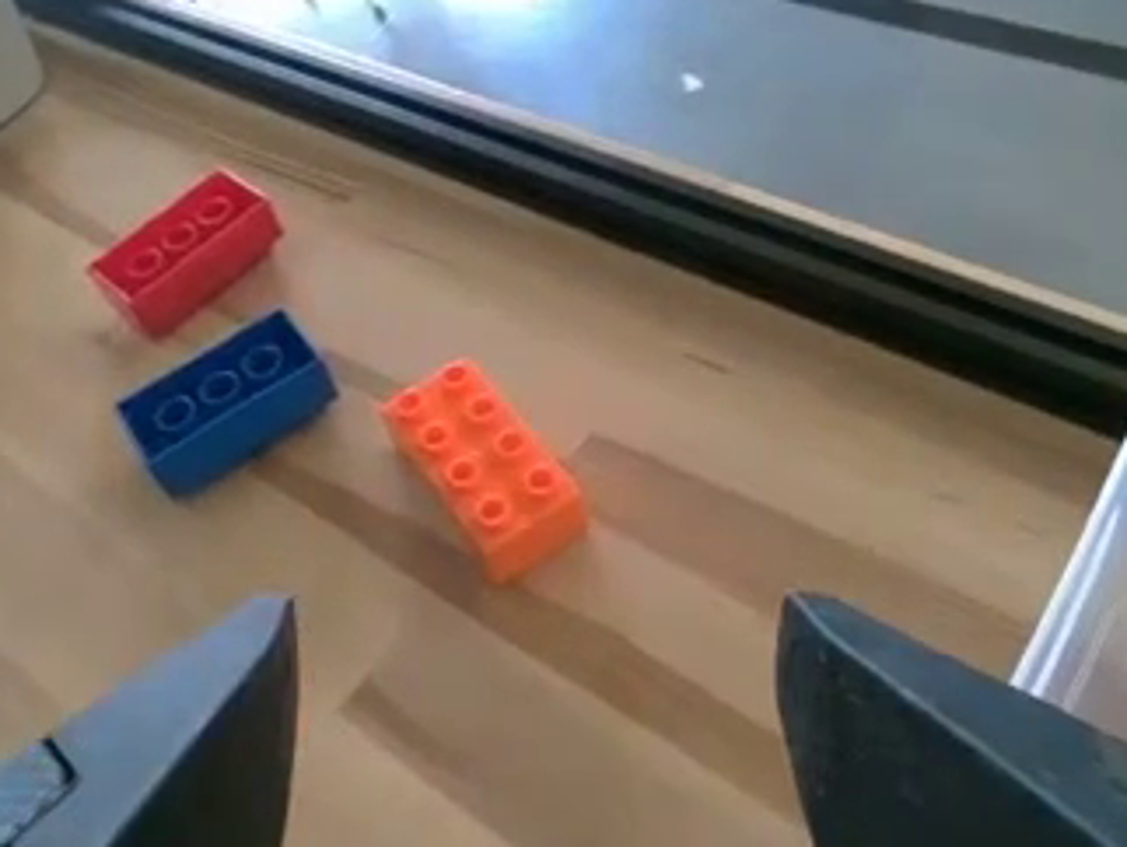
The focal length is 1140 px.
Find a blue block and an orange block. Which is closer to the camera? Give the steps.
Blue block: at (246, 393), depth ≈ 36.8 cm
Orange block: at (509, 491), depth ≈ 31.9 cm
Depths: 31.9 < 36.8
Closer: orange block
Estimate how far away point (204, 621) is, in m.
0.34
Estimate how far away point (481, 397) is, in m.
0.34
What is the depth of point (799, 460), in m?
0.33
